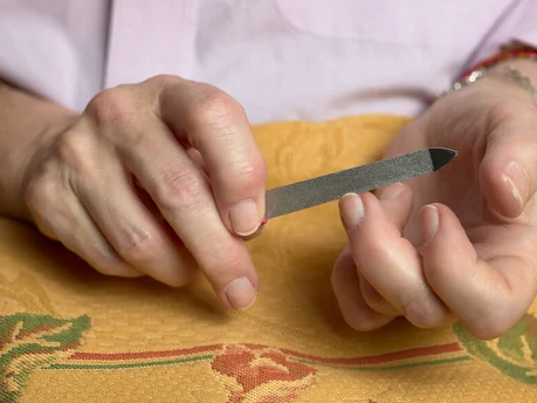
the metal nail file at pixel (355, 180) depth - 36 cm.
